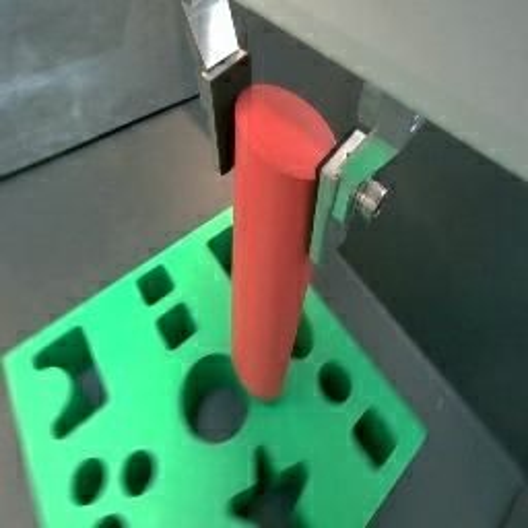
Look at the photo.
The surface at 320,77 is 112 mm above the table.
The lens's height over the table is 282 mm.
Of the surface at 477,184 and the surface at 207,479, the surface at 477,184 is higher.
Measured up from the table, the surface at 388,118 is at 229 mm.
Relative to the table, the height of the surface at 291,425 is 49 mm.
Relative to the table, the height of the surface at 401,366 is 0 mm.
